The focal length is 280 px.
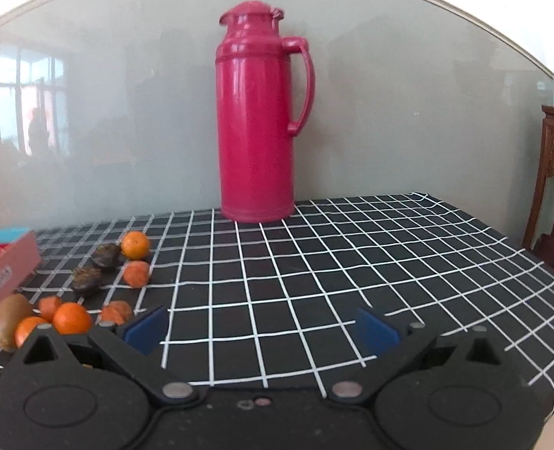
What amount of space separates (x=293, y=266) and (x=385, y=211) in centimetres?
27.0

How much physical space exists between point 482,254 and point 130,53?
697mm

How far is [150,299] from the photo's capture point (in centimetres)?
27.1

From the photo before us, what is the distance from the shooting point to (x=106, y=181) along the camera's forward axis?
0.497 meters

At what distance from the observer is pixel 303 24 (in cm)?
47.5

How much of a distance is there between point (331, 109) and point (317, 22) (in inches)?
7.56

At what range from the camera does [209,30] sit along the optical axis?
1.461 feet

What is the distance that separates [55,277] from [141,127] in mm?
317

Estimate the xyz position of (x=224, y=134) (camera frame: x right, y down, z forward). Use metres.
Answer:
(-0.085, -0.149, 0.450)

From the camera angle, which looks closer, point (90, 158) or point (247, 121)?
point (247, 121)

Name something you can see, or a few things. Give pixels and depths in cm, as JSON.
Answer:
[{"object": "pink flask", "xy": [257, 112], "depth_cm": 41.8}]

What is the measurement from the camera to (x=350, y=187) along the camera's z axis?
61.5cm

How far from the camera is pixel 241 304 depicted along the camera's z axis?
0.271 meters

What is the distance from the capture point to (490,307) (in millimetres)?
239

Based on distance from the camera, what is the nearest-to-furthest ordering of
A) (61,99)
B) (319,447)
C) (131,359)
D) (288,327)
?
(319,447)
(131,359)
(288,327)
(61,99)

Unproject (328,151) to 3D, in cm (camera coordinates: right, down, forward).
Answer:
(10.8, -15.2, 57.8)

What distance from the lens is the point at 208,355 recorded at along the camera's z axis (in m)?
0.206

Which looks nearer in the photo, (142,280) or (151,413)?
(151,413)
